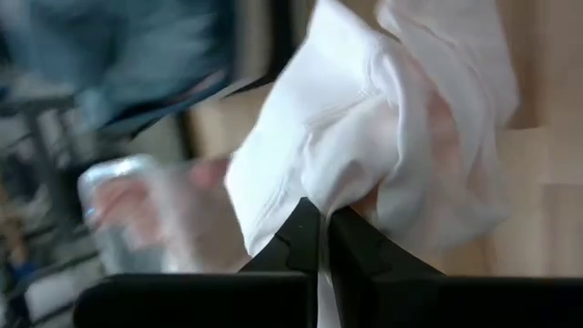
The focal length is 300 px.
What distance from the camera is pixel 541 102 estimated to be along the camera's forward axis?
19.3cm

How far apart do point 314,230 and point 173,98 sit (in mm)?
222

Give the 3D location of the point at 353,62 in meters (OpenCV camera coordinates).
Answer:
(0.022, -0.039, 0.109)

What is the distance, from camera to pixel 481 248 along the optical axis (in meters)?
0.235

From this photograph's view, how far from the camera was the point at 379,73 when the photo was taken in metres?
0.101

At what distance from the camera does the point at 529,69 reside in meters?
0.193

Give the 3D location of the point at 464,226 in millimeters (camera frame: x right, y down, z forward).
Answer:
(66, 23, 114)

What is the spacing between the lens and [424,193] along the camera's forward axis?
10.3 centimetres

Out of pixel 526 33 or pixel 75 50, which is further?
pixel 75 50

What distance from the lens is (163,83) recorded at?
24.9 centimetres

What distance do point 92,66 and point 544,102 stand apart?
361 millimetres

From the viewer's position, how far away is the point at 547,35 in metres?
0.185

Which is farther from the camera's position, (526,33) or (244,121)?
(244,121)

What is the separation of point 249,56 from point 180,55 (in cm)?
5.5

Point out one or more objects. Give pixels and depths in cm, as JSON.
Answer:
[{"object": "white cloth", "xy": [351, 197], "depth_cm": 9.4}]

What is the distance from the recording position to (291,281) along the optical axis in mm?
34
